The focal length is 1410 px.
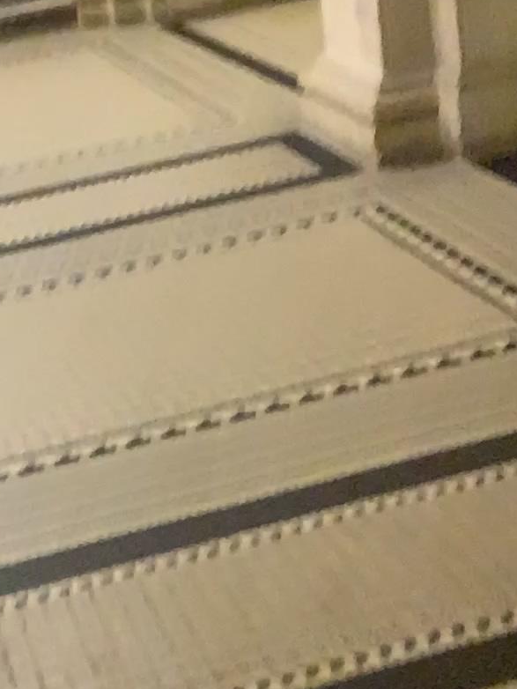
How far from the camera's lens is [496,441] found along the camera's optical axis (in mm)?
2912

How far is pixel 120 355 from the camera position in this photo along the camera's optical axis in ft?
11.7

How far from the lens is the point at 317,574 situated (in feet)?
8.24

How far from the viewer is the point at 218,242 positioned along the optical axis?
4.34 metres

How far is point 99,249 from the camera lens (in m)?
4.42

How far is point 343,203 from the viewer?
4.56 meters

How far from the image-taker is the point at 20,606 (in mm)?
2512

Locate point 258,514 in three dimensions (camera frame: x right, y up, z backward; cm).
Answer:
(0, -33, -274)

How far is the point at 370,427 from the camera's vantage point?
3039 mm

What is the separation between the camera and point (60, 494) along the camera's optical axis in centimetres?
291
